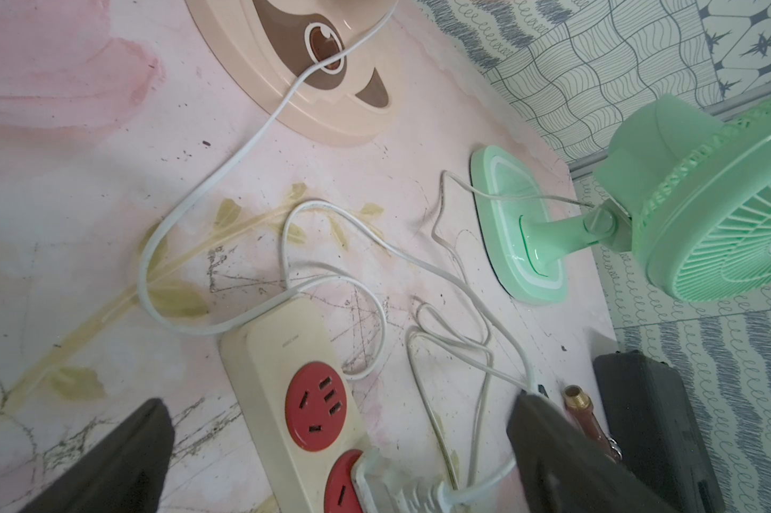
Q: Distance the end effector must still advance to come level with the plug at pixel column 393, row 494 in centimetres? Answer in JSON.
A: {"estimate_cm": 2.9}
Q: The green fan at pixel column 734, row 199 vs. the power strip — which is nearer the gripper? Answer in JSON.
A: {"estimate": "power strip"}
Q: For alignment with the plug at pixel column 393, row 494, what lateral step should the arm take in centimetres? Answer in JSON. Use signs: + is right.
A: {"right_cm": 2.3}
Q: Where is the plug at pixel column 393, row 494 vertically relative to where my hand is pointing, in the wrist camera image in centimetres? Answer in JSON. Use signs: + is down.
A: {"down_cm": 9.1}
